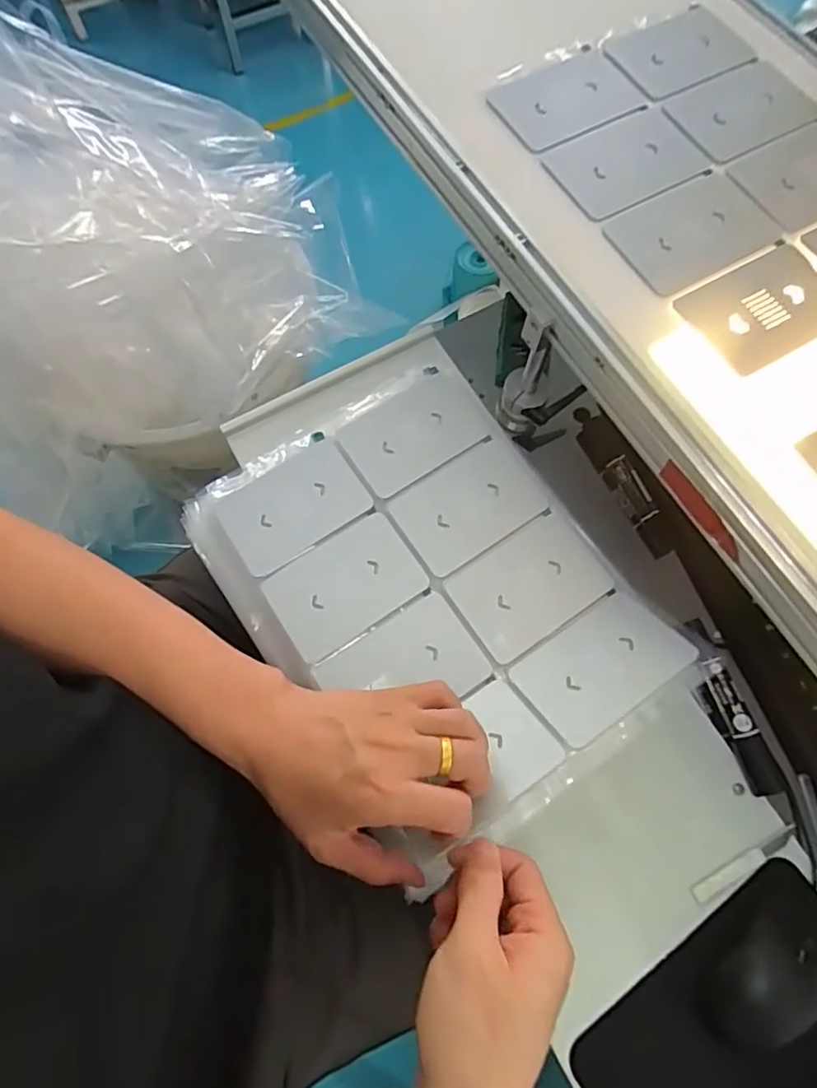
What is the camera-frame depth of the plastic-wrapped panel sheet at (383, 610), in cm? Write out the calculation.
Edge pixels: (288, 444), (576, 779)
Real size across the line of sight ≈ 34.7 cm
Size in the image = √((576 - 288)² + (779 - 444)²) = 442 px
Focal length ≈ 580 px
Depth = focal length × real size / size in the image = 580 × 34.7 / 442 = 45.5 cm
